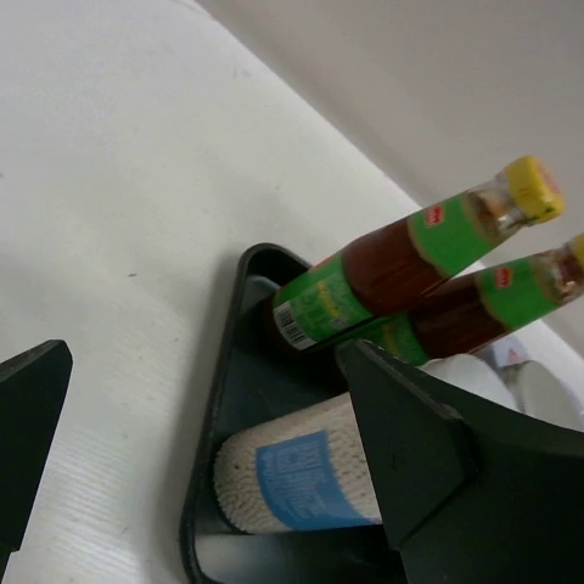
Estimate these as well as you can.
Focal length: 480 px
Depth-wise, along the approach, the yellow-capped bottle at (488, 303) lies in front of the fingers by 9 centimetres.
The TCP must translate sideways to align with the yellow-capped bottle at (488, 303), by 16 centimetres right.
